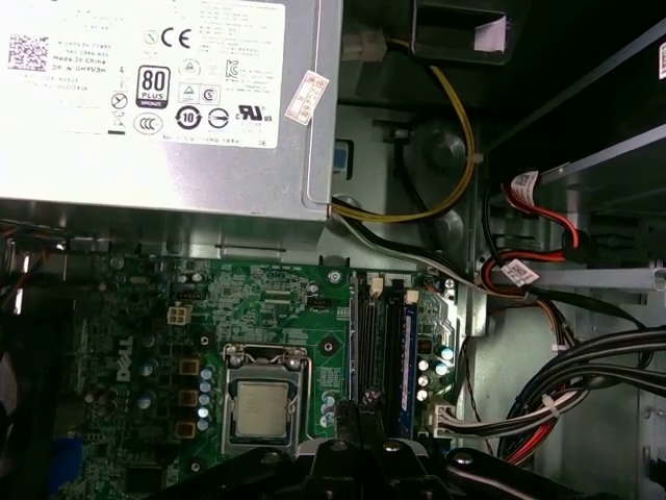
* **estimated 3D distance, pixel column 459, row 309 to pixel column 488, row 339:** 3.1 cm
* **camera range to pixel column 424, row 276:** 26.1 cm
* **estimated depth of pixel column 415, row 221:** 23.7 cm
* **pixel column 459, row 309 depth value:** 27.1 cm
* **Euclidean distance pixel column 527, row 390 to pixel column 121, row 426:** 23.3 cm
